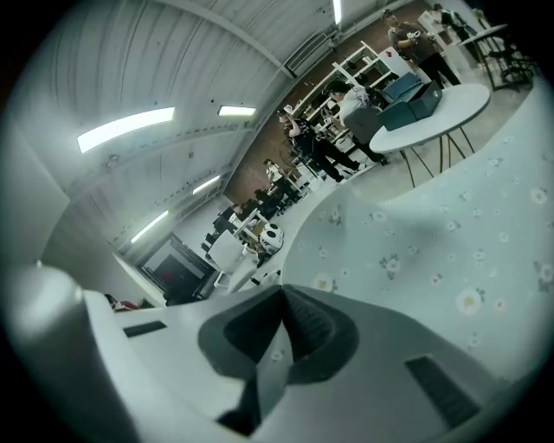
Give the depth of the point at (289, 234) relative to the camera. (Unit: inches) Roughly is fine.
Roughly 95 in.
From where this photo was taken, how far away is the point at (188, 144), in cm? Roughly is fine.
I'd say 224 cm.
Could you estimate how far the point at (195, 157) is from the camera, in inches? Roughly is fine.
111 in or so.
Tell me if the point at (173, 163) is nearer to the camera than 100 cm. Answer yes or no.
No
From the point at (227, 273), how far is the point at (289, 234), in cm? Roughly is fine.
Roughly 128 cm.
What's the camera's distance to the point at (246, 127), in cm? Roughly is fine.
Depth: 338 cm.
